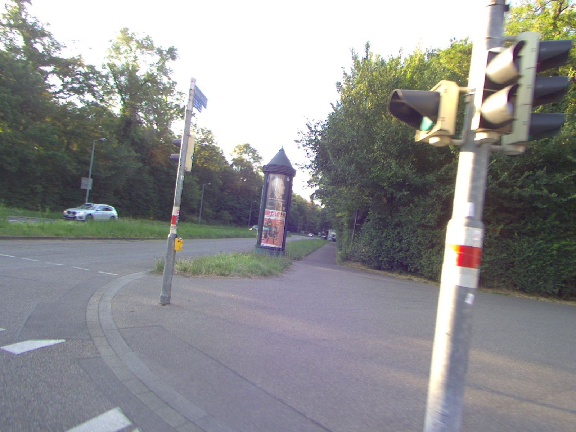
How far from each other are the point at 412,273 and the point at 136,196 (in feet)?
133

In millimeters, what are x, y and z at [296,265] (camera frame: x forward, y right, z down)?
(15338, 345, 2067)

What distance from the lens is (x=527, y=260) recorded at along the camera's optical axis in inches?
519

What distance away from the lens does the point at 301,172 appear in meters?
18.6

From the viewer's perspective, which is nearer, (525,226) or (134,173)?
(525,226)

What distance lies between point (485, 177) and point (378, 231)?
542cm

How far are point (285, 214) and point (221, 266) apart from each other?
24.3ft

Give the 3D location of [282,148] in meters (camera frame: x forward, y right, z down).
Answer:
(17.88, -0.28, -3.26)

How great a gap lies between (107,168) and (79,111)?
19.2 feet

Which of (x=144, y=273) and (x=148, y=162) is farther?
(x=148, y=162)

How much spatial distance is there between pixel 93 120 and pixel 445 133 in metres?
41.1

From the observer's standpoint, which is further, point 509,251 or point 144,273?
point 509,251

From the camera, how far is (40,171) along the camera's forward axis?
96.2 ft

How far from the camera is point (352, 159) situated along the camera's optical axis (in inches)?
645

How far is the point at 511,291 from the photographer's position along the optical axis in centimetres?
1344

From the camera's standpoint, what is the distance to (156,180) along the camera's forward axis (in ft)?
173

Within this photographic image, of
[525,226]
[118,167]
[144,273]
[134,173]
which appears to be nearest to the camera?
[144,273]

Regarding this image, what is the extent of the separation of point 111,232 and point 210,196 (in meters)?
61.6

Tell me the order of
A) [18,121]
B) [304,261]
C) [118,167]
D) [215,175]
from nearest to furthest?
[304,261] → [18,121] → [118,167] → [215,175]

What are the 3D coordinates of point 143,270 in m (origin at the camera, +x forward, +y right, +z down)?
(9.56, -3.93, 1.42)

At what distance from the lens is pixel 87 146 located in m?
38.9

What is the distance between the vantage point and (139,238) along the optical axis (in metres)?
19.9

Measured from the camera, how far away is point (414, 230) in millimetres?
14738
